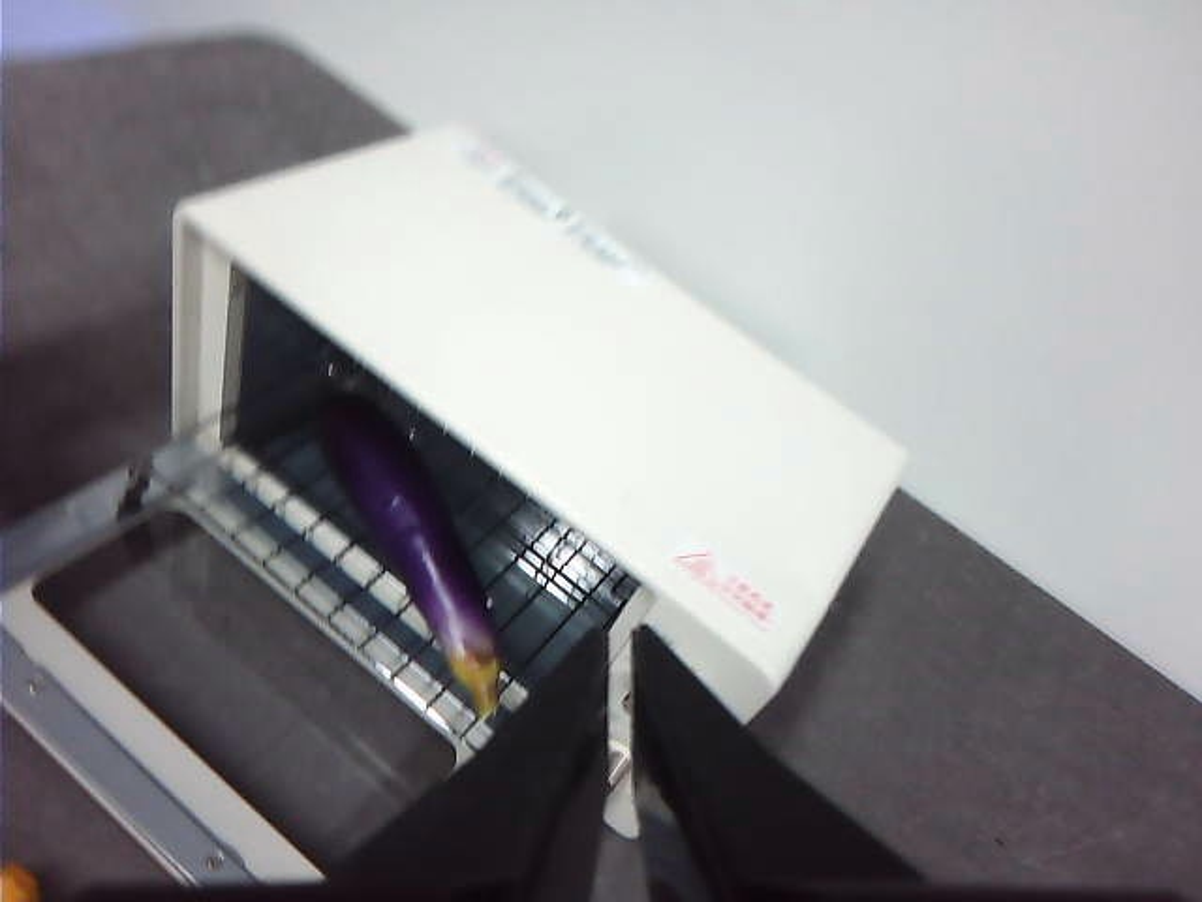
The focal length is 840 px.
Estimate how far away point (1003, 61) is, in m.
0.620
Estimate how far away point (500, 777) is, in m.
0.079
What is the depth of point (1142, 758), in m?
0.693
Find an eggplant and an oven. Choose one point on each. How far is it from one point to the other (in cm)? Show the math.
Eggplant: at (406, 517), depth ~ 46.6 cm
Oven: at (564, 359), depth ~ 43.9 cm
Gap in the image plane ~ 12.2 cm
Depth gap = 46.6 - 43.9 = 2.7 cm
Total distance = sqrt(gap in the image plane**2 + depth gap**2) = sqrt(12.2**2 + 2.7**2) = 12.5 cm
